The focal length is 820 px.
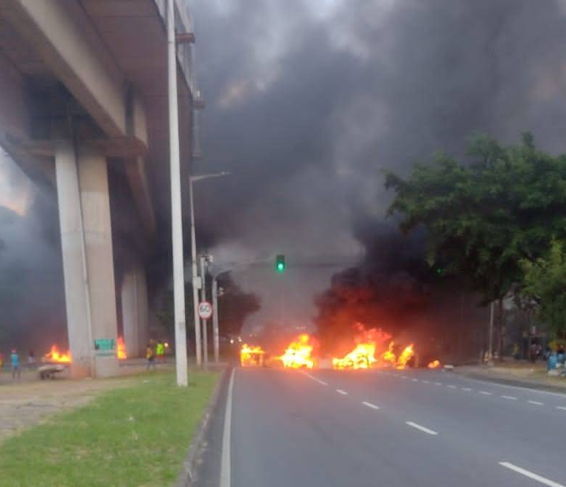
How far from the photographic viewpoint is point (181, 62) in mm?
31028

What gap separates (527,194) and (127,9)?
78.3ft

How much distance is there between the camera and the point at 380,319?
64.2 metres

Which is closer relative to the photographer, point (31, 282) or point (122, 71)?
point (122, 71)

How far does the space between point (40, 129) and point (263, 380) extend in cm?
1348

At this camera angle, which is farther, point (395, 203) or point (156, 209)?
point (156, 209)

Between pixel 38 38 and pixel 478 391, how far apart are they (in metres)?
16.9

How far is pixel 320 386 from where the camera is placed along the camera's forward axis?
28.8 meters

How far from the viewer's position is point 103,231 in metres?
32.5

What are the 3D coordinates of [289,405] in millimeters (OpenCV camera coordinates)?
(169, 4171, 20909)

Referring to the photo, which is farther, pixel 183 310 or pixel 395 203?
pixel 395 203

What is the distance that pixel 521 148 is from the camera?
140 ft

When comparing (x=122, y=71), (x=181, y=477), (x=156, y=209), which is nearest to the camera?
(x=181, y=477)

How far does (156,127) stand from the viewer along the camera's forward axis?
128 ft

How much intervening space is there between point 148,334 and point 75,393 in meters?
47.2

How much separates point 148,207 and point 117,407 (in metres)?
32.9

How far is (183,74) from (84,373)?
12.6 m

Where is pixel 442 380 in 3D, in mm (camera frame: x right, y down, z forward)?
(6485, 5569, 33085)

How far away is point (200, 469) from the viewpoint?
1094 cm

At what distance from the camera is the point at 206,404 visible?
19508 millimetres

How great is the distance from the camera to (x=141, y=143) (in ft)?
107

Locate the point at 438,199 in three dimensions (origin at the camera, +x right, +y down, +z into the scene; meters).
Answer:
(8.16, -2.27, 43.21)

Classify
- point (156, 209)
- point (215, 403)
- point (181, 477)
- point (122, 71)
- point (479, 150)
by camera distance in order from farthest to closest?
point (156, 209) → point (479, 150) → point (122, 71) → point (215, 403) → point (181, 477)
